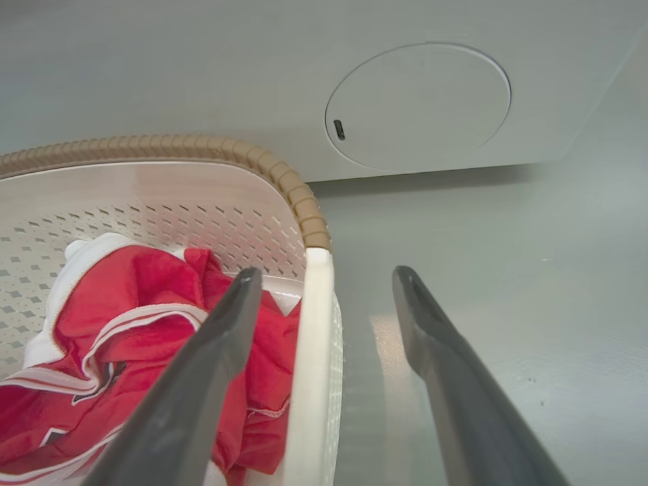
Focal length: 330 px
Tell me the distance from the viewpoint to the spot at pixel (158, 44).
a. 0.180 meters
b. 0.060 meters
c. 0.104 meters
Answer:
a. 0.180 meters
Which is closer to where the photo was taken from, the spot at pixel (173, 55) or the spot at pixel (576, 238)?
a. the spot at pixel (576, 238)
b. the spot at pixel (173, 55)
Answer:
b. the spot at pixel (173, 55)
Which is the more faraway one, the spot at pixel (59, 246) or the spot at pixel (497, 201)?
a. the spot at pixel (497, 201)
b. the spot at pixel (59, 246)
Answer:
a. the spot at pixel (497, 201)
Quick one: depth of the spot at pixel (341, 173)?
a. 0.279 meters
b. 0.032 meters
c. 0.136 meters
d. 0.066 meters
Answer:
a. 0.279 meters
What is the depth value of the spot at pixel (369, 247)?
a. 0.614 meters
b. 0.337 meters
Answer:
b. 0.337 meters
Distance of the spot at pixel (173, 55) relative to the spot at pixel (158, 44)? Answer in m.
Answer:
0.008 meters
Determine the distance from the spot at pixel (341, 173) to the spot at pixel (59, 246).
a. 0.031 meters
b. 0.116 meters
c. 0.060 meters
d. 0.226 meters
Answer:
d. 0.226 meters
